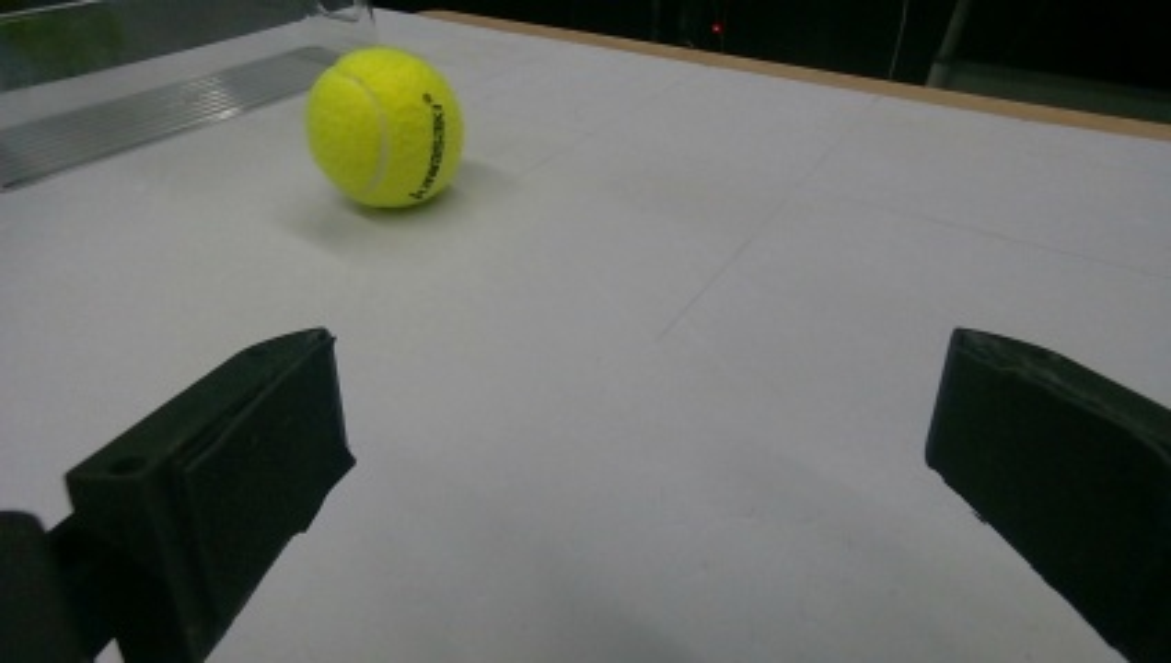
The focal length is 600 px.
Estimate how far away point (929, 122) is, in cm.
33.9
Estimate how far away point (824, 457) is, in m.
0.164
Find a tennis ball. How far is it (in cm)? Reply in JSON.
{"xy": [385, 120], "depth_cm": 23.4}
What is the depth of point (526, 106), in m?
0.371
